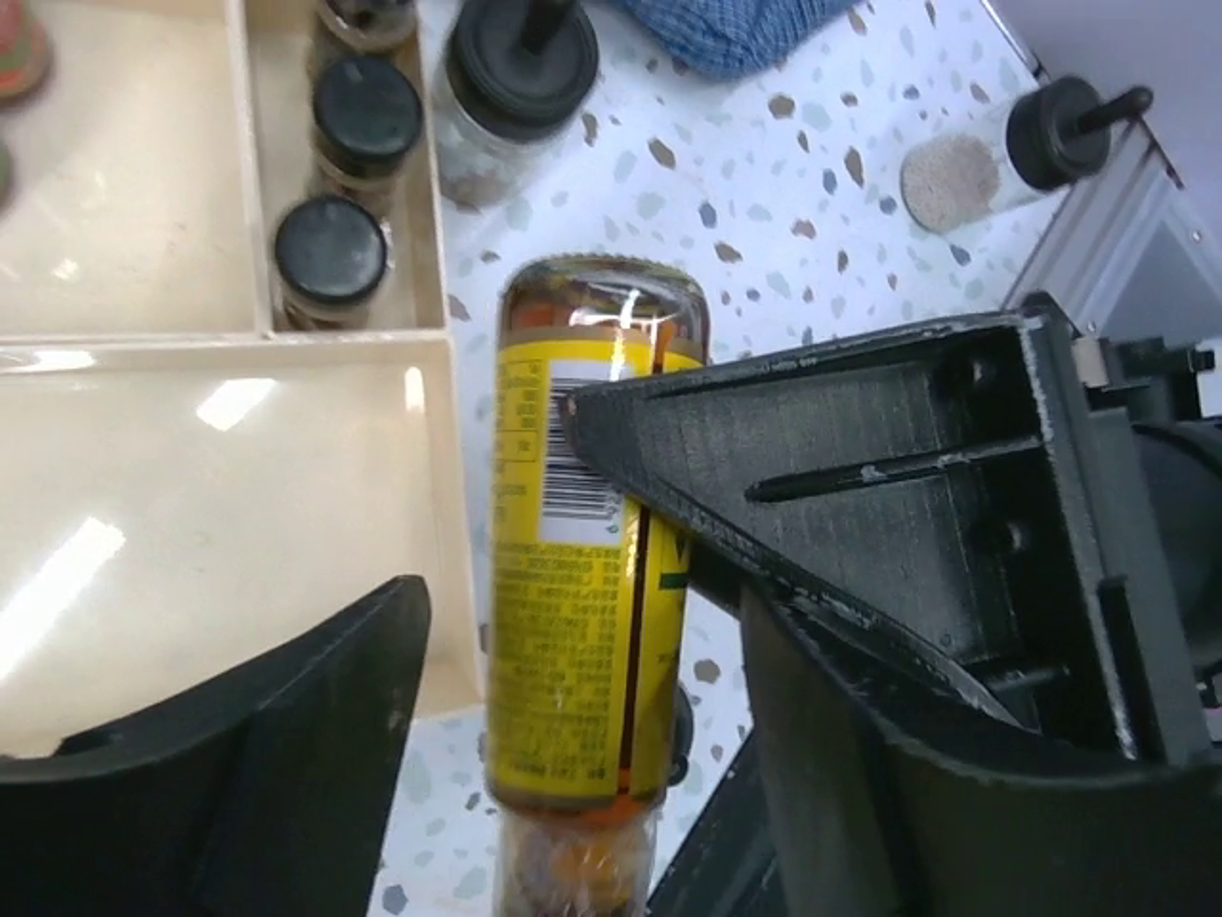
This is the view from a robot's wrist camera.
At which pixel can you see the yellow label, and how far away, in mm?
x=575, y=575, 134 mm
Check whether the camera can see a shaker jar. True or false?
True.
